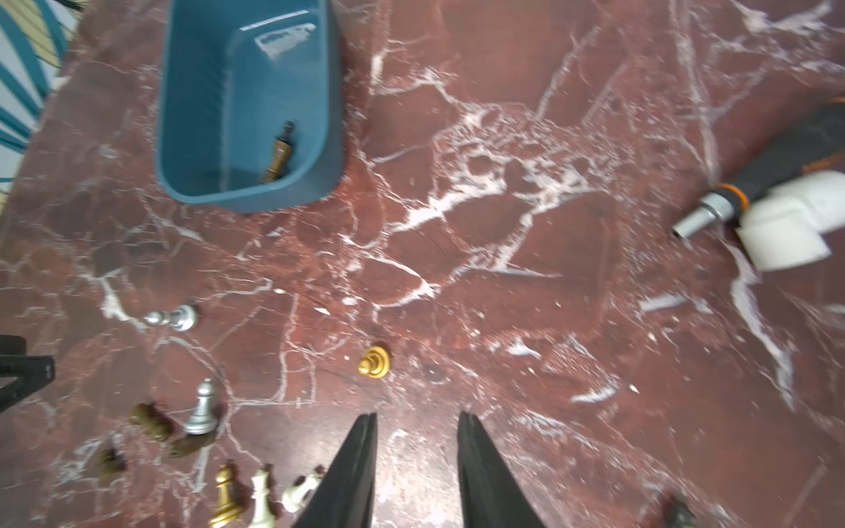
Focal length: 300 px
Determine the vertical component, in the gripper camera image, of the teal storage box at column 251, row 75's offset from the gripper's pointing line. 4.4 inches up.
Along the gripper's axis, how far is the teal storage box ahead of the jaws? 13.0 inches.
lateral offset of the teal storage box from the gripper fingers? 7.5 inches left.
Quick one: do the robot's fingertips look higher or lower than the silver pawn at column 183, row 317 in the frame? Lower.
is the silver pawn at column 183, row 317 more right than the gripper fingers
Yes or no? No.
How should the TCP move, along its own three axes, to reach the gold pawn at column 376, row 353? 1.4 inches left, 3.8 inches down, 5.3 inches forward.
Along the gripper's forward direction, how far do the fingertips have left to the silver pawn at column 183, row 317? 6.9 inches.
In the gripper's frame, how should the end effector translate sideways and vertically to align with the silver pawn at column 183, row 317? 9.1 inches left, 3.6 inches down.
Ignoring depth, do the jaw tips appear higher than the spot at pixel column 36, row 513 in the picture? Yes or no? Yes.
